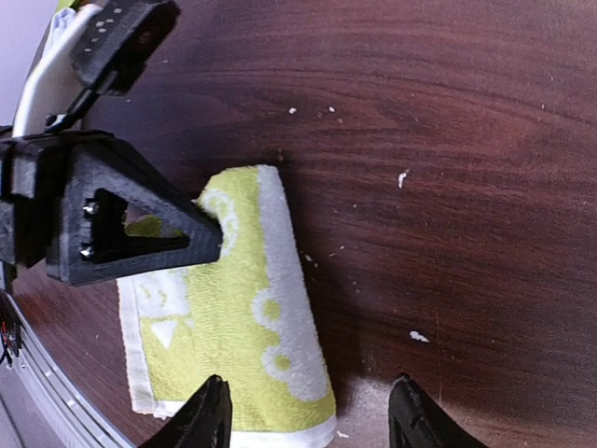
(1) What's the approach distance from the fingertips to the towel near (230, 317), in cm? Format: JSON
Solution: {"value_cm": 3.7}
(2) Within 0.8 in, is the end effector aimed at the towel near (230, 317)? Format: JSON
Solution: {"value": false}
